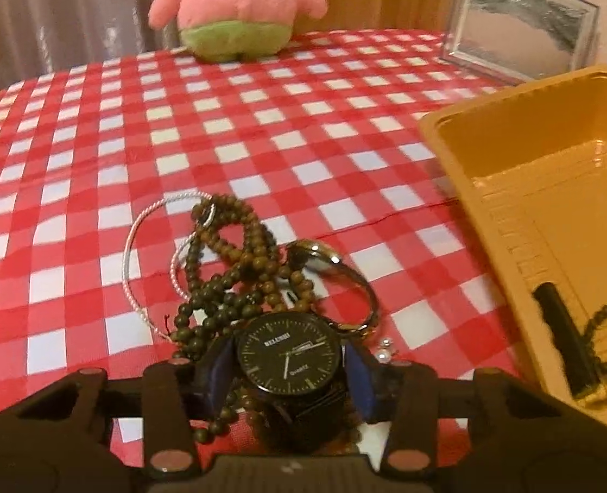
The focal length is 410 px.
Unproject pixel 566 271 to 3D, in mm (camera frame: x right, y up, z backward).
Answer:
(191, -18, -250)

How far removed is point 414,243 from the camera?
0.28 meters

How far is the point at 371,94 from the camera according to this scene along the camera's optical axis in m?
0.46

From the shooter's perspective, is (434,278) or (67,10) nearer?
(434,278)

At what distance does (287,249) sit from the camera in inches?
9.74

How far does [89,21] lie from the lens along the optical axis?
1106 mm

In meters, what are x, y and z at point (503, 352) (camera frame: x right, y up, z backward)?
(0.121, -0.063, -0.217)

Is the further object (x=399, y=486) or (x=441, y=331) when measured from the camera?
(x=441, y=331)

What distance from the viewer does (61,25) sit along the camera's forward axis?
1.06 meters

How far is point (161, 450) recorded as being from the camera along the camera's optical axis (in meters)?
0.06

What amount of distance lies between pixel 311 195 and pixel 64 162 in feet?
0.79

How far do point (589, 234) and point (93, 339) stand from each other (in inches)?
14.20

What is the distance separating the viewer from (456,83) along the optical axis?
507 millimetres

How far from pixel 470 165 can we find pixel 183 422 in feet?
1.07

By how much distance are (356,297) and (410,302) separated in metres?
0.03

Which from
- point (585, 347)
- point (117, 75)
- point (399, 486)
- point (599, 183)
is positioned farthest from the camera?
point (117, 75)

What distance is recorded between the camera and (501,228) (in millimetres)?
291

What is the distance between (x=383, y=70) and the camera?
0.51 m

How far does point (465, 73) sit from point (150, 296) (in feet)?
1.77

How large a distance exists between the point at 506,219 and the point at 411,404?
266mm

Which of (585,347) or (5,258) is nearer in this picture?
(585,347)

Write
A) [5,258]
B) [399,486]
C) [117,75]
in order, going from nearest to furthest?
1. [399,486]
2. [5,258]
3. [117,75]

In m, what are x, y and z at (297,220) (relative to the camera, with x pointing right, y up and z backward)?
(-0.005, 0.019, -0.293)
